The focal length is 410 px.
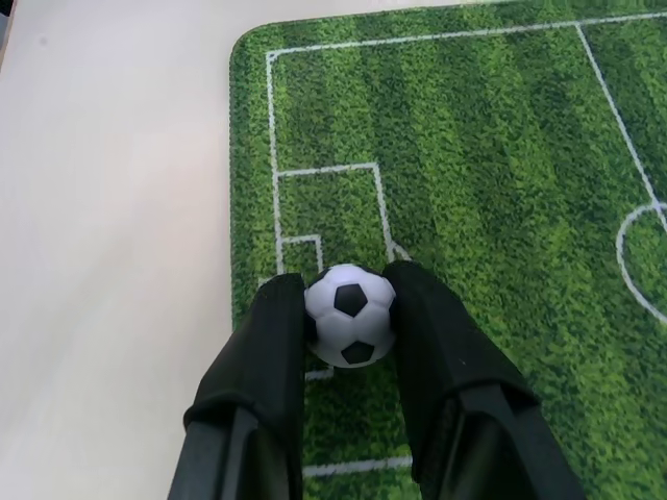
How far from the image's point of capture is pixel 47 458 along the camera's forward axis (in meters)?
0.10

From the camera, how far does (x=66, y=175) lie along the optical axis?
120 millimetres

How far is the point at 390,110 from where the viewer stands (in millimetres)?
123

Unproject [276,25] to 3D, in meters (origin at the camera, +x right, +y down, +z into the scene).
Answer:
(-0.017, -0.074, 0.135)

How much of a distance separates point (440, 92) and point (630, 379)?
91 millimetres

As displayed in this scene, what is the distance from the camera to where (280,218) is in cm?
11.2

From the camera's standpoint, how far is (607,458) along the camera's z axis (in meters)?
0.09

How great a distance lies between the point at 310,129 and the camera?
4.77 inches

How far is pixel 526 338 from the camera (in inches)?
3.88

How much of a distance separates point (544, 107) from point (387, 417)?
10.0 cm

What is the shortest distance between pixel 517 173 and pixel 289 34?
0.08m

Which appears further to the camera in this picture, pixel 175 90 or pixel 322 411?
pixel 175 90

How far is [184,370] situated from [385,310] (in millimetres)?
53

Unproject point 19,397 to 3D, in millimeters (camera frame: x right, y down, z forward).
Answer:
(-76, 37, 100)

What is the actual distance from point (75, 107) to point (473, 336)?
13.4 cm

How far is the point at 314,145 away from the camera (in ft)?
0.39

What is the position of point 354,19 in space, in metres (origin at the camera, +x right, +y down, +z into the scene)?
(0.009, -0.076, 0.135)

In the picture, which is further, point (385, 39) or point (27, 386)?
point (385, 39)

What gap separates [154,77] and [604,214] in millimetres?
139

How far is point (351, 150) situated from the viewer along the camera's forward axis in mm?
118
